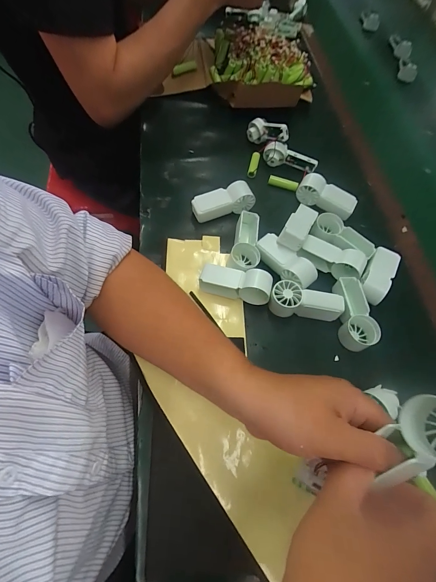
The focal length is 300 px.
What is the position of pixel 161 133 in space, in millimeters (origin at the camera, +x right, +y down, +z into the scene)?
(-106, -293, 552)

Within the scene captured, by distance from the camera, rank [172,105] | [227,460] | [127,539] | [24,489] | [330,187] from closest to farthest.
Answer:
[24,489] → [227,460] → [127,539] → [330,187] → [172,105]

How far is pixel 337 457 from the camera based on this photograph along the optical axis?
20.7cm

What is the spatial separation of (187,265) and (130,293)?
157mm

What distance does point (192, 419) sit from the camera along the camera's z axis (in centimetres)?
32.1

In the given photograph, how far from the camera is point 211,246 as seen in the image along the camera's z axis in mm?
424

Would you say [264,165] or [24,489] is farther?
[264,165]

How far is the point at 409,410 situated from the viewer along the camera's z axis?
21.1cm

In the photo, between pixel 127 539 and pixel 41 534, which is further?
pixel 127 539

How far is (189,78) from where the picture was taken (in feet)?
1.912

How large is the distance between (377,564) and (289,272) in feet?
0.924

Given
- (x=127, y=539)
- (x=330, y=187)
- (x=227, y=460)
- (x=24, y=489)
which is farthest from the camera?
(x=330, y=187)

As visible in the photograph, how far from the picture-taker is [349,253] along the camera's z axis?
1.355 ft

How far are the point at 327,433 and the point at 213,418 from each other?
0.475ft

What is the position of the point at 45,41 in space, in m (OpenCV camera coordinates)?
(-0.233, -0.336, 0.400)

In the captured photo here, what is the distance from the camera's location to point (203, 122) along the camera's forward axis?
57.5 centimetres

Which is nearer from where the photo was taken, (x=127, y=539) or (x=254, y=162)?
(x=127, y=539)

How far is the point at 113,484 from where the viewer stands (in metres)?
0.297

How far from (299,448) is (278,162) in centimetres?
45.5

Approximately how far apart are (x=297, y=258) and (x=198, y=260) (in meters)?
0.137

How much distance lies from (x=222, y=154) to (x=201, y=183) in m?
0.090

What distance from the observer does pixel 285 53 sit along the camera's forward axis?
60.8 centimetres

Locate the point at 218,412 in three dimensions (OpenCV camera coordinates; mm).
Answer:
(1, 132, 322)
